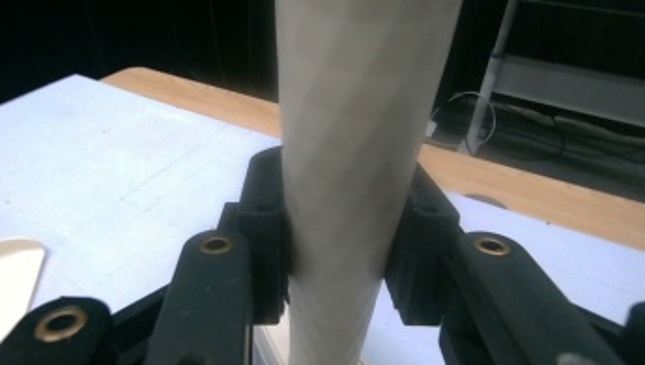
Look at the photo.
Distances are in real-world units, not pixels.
Q1. How much distance lies between the spot at [320, 203] and the spot at [40, 51], point to point?
A1. Looks like 136.6 cm.

Q2. Depth ordering question: the spot at [161, 176] in front of the spot at [320, 203] relative to the camera? Answer yes or no.
A2. no

Q3. Distance of the spot at [473, 72] from camera < 300 cm? Answer yes or no.
A3. yes

Q4. At what distance from the camera does the spot at [432, 356] appear?
A4. Approximately 24.2 cm.

Q5. Between the spot at [268, 231] and the spot at [40, 51], what's closest to the camera?
A5. the spot at [268, 231]

Q6. Tell me how far into the scene the spot at [309, 68] sits, measured from the camera.
A6. Close to 5.7 cm.

